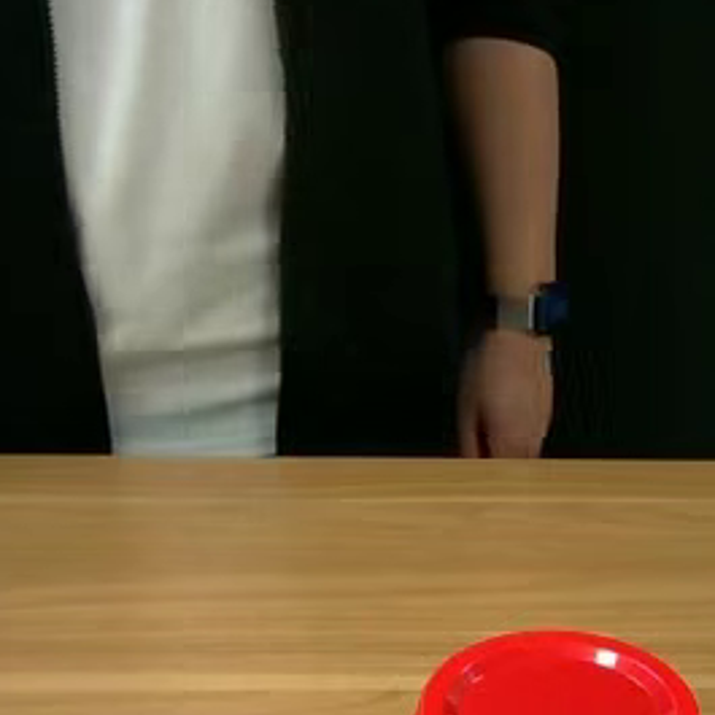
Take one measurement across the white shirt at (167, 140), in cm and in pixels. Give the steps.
True size ≈ 12.5 cm
Edge pixels: (65, 150), (282, 129)
Size in the image = √((282 - 65)² + (150 - 129)²) = 218 px
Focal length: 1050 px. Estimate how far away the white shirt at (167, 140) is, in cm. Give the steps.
Depth = focal length × true size / size in the image = 1050 × 12.5 / 218 = 60.2 cm
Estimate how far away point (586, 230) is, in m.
0.897
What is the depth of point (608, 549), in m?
0.531
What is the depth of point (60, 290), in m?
0.642
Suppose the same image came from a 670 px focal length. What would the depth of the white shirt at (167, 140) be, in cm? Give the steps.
Depth = focal length × true size / size in the image = 670 × 12.5 / 218 = 38.4 cm
